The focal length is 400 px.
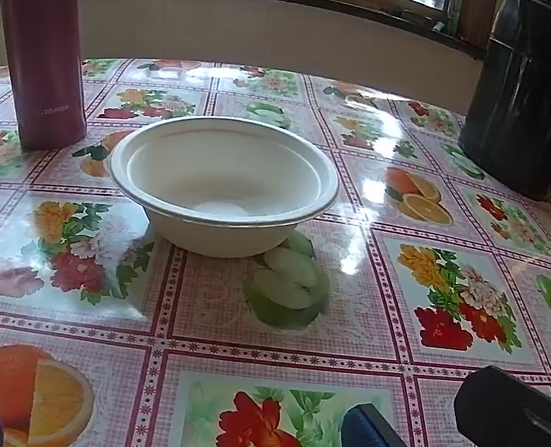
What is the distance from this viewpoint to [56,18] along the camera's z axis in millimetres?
253

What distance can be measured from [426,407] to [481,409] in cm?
10.2

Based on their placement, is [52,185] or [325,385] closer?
[325,385]

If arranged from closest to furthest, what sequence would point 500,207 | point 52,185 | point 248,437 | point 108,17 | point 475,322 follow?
point 248,437
point 475,322
point 52,185
point 500,207
point 108,17

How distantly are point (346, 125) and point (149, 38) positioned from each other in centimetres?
85.6

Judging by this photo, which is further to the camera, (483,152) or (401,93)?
(401,93)

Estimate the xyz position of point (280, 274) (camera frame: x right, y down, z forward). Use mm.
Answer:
(3, 28, 226)

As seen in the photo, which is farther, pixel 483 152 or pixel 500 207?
pixel 483 152

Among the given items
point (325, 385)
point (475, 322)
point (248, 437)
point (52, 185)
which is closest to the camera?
point (248, 437)

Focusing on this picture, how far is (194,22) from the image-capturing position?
1049 millimetres

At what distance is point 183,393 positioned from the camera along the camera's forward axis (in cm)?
15.5

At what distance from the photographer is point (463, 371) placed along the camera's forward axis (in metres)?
0.196

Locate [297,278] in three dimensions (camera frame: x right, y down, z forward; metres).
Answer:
(0.013, 0.030, 0.226)

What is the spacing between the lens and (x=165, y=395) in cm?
15.2

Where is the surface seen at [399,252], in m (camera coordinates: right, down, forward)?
(0.086, 0.017, 0.270)

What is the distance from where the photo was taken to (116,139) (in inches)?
12.97

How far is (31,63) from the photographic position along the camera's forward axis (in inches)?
10.30

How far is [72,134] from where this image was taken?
0.310m

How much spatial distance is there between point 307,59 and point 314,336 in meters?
1.098

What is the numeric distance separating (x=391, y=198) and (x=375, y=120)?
0.621 ft

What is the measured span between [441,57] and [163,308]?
130.5 cm

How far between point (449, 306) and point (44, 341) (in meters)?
0.231

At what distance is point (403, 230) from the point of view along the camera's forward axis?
29.4cm
